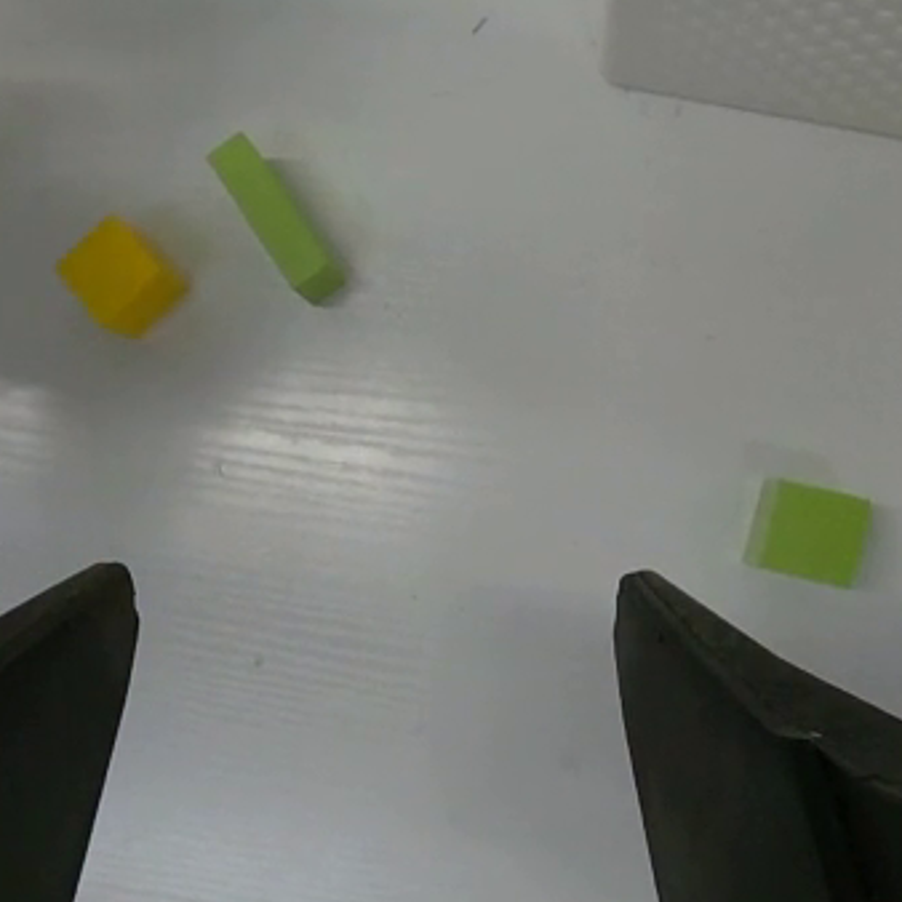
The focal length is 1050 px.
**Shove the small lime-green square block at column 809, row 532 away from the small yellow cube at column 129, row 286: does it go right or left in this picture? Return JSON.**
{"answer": "right"}

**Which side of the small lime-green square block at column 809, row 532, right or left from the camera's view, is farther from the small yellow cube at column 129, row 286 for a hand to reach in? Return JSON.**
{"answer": "right"}

